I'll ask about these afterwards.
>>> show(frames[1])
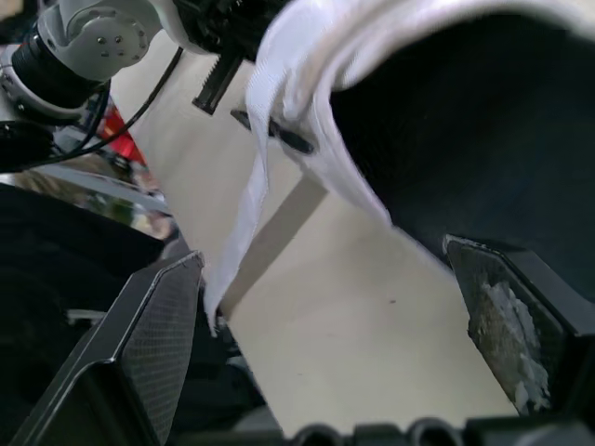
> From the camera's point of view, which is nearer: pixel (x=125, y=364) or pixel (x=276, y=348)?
pixel (x=125, y=364)
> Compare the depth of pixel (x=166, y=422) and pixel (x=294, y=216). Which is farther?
pixel (x=294, y=216)
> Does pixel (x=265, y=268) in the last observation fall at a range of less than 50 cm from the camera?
yes
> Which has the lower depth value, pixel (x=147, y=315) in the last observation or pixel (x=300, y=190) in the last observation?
pixel (x=147, y=315) in the last observation
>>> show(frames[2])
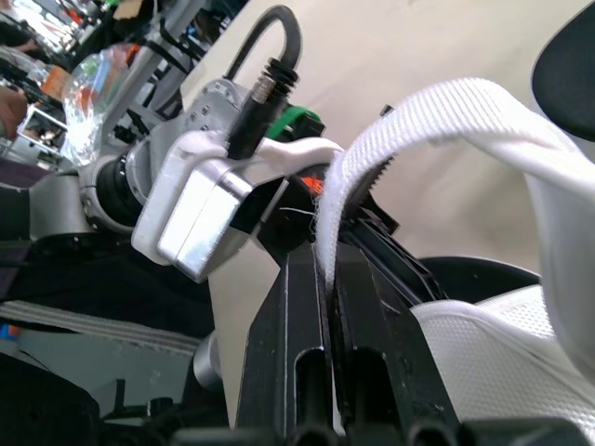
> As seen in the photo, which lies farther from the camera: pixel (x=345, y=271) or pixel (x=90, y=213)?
pixel (x=90, y=213)
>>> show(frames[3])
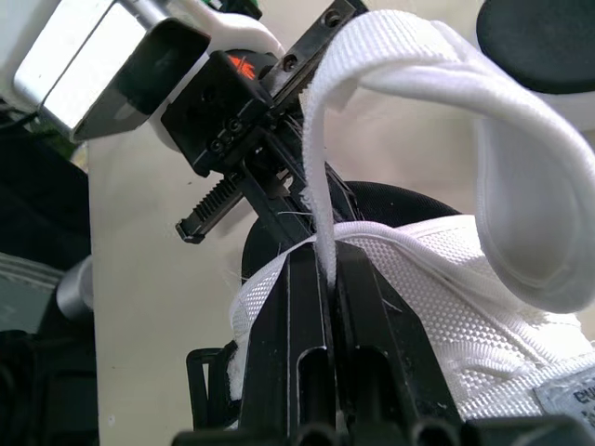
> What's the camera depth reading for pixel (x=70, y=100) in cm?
8.3 cm
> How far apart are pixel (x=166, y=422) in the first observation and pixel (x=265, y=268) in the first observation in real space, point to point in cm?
15.4 cm
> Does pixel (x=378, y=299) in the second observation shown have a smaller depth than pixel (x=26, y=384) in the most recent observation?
yes
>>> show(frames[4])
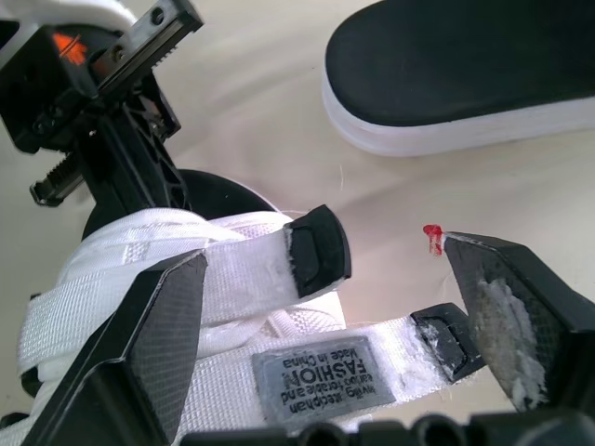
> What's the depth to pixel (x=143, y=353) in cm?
6.4 cm
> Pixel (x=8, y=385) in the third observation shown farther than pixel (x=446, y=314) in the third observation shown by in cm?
17.4 cm
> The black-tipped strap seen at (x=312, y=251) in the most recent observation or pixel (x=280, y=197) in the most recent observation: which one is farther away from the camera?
pixel (x=280, y=197) in the most recent observation
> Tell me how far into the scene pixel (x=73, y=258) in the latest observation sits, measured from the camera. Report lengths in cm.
11.0 cm
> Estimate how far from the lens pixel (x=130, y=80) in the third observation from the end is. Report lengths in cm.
111.6 cm
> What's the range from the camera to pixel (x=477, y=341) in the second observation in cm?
10.1 cm
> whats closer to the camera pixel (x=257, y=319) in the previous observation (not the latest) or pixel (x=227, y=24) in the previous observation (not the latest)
pixel (x=257, y=319) in the previous observation (not the latest)
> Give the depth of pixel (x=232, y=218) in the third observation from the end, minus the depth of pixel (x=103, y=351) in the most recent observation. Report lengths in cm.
6.1 cm
